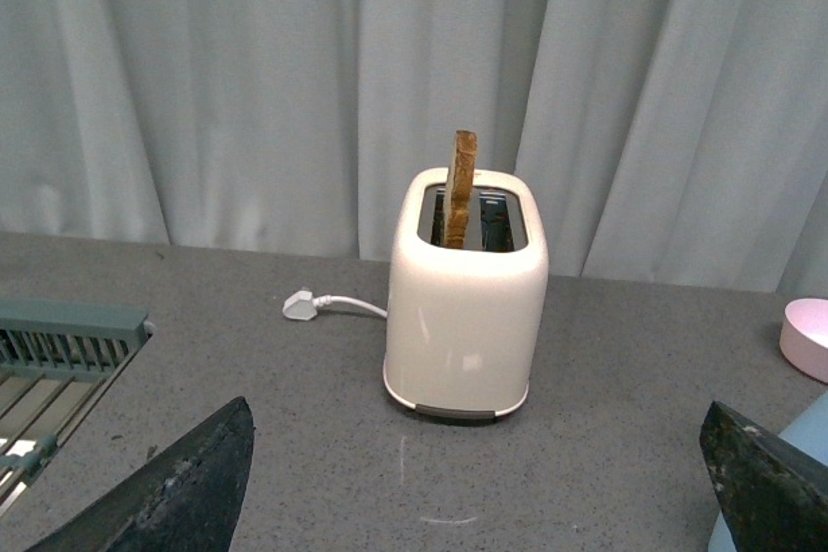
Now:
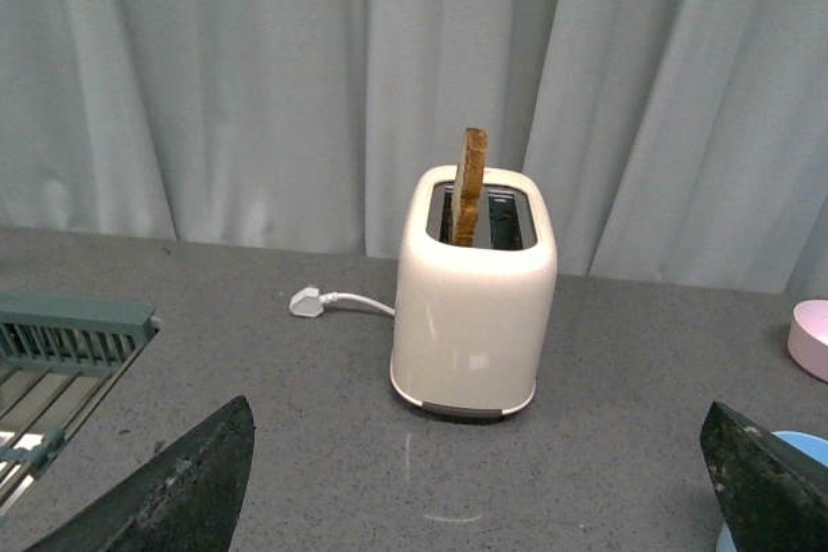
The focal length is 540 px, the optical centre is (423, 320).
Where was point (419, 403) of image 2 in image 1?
[412, 405]
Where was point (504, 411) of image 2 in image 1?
[497, 412]
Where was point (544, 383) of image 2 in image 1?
[537, 384]
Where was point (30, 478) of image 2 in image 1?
[22, 485]
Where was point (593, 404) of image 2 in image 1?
[586, 405]
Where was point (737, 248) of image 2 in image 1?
[729, 247]
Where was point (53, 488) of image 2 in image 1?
[45, 494]
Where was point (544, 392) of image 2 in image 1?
[537, 393]
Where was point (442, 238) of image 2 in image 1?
[433, 241]
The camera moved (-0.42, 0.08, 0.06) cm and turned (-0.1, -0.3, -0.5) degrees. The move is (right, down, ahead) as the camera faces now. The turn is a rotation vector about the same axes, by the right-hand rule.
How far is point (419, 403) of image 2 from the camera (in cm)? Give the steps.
Match in image 1: (412, 405)
Lens distortion: small
Corrected for the turn = (412, 405) rotated by (0.1, 0.3, 0.5) degrees = (414, 404)
Shift in x = 414 − 419 = -5 px, too small to triangulate
Estimated depth ≈ 47.0 cm
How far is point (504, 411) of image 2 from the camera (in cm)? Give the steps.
Match in image 1: (497, 412)
Lens distortion: small
Corrected for the turn = (497, 412) rotated by (0.1, 0.3, 0.5) degrees = (499, 412)
Shift in x = 499 − 504 = -5 px, too small to triangulate
Estimated depth ≈ 47.3 cm
